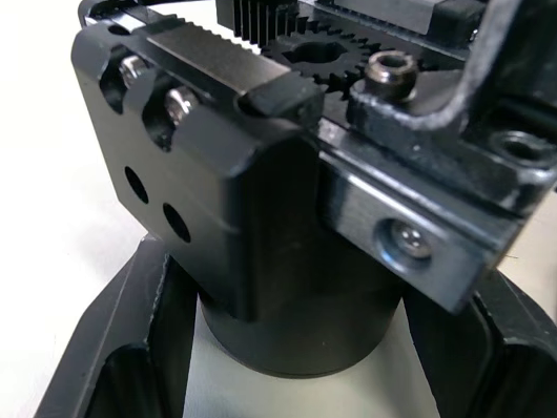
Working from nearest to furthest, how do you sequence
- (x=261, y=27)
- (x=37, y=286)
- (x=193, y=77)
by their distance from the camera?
(x=193, y=77) → (x=261, y=27) → (x=37, y=286)

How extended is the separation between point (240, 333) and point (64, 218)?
0.070 meters

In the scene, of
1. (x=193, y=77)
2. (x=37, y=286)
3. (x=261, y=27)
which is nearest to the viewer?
(x=193, y=77)

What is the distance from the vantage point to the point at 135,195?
58 mm

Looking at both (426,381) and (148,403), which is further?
(426,381)

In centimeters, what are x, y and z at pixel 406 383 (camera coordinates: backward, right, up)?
(-9.0, 2.7, -3.7)

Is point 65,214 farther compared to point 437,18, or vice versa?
point 65,214

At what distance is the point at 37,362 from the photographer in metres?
0.089

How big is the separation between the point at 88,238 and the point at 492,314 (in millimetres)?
97

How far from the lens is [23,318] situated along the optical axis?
95 millimetres

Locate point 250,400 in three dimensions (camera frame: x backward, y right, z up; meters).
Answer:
(-0.086, -0.006, -0.040)

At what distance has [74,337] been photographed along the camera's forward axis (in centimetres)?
5.9

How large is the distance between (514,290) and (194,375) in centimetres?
6.4

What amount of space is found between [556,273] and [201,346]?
9.4 cm

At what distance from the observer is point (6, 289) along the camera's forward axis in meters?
0.100

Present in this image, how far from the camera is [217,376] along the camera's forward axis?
3.48 inches

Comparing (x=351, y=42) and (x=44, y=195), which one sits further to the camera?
(x=44, y=195)

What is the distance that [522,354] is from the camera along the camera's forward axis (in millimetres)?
58

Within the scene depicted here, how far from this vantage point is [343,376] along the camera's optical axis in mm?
90

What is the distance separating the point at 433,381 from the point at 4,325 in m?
0.093

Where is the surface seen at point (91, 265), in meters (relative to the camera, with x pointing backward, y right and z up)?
(-0.106, -0.048, -0.014)

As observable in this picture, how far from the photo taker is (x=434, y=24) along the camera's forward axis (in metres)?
0.061
